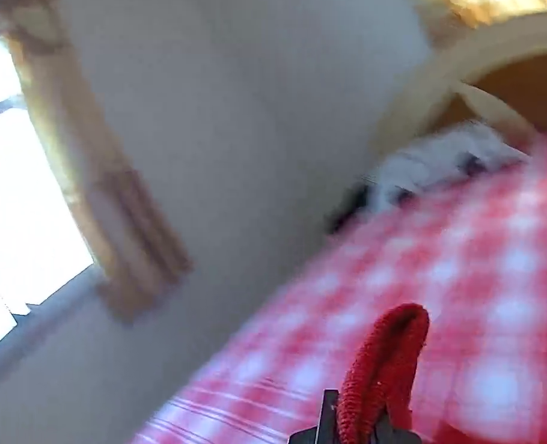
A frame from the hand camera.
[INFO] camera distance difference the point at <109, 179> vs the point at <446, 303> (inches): 34.9
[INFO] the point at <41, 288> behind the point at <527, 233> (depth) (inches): 28.5
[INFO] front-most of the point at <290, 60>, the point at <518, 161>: point at <518, 161>
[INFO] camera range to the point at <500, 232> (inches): 28.1
